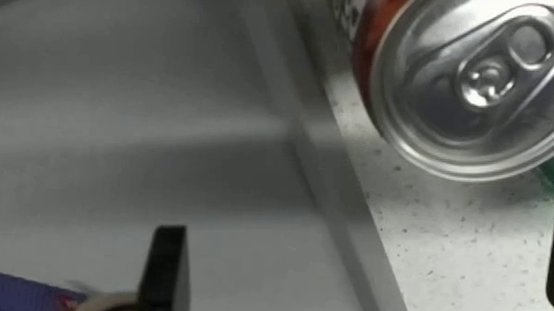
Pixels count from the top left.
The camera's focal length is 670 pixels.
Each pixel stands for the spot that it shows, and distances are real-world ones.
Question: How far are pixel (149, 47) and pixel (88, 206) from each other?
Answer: ~79 mm

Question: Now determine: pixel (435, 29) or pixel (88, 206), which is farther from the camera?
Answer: pixel (88, 206)

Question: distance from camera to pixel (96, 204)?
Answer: ~288 mm

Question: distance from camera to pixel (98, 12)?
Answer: ~250 mm

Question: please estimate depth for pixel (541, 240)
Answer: ~303 mm

